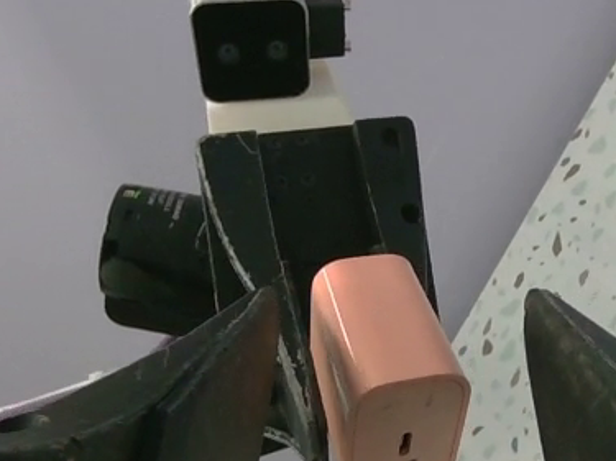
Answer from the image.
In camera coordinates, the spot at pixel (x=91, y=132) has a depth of 696 mm.
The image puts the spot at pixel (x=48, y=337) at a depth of 745 mm.
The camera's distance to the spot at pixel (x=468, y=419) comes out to 660 mm.
